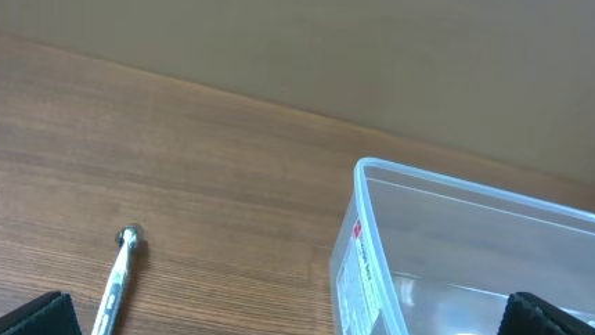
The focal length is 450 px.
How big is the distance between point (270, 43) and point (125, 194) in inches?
11.42

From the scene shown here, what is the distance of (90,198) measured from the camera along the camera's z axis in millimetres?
357

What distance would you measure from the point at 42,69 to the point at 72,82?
4.0 cm

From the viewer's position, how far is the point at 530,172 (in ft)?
2.235

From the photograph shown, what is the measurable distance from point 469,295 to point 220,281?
8.63 inches

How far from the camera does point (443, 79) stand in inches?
23.71

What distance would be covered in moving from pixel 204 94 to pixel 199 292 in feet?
1.060

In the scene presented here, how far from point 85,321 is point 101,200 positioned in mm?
116

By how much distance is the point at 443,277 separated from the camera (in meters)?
0.393

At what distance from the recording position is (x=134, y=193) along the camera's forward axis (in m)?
0.379

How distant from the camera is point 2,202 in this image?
0.327 m

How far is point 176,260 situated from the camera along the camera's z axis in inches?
13.02

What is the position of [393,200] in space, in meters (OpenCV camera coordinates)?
(0.075, 0.025, 0.351)

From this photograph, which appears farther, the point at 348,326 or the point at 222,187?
the point at 222,187

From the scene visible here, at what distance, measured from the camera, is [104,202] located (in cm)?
35.9

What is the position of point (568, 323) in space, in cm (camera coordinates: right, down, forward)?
(4.6, 2.7, 7.7)

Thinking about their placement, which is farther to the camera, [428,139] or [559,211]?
[428,139]

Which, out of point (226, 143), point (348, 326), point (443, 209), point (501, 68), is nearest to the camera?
point (348, 326)

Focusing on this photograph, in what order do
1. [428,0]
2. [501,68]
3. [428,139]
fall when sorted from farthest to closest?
[428,139] > [501,68] > [428,0]

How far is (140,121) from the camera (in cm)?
47.8

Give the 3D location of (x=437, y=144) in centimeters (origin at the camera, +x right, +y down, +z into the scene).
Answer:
(20.5, -3.4, 65.8)

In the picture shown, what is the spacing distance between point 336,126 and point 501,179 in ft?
0.790

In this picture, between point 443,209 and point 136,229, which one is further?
point 443,209
